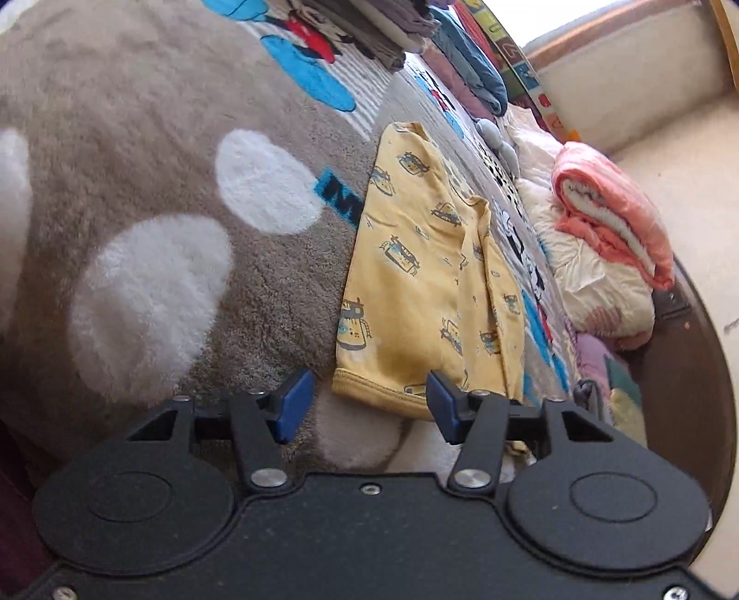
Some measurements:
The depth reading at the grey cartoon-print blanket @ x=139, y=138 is 12 cm.
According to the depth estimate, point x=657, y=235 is 90 cm from the camera.
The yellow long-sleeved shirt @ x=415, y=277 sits 23 cm from the camera.
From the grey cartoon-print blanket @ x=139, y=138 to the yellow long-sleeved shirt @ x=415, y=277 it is 18 cm.
